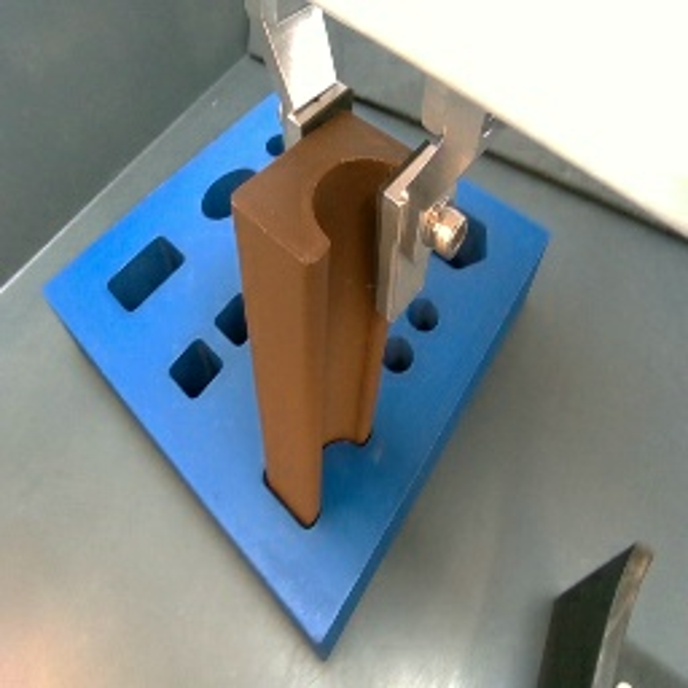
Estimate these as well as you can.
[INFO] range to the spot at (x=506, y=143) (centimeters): 36.5
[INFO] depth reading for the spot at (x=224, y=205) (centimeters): 30.7
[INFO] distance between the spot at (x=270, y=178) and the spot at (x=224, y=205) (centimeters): 20.5
